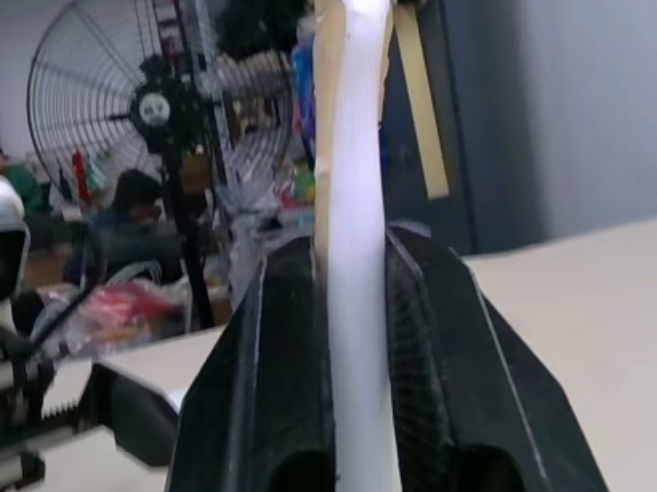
Give me the range from the camera to the white toothbrush at [353, 159].
0.081 meters
Under 0.04 meters from the camera, the point at [348, 258]?
Nope
Order the point at [632, 109] and the point at [385, 327] by distance to the camera: which is closest?
The point at [385, 327]
Tell me how far into the scene the point at [334, 287] sits, measured from the camera.
0.081 meters
So how far is the white toothbrush at [353, 159] from the point at [334, 287]?
0.017 meters
Identify whichever of the point at [569, 436] and the point at [342, 217] lies farther from the camera.
The point at [342, 217]
For this image, determine the depth of the point at [369, 37].
0.083 meters
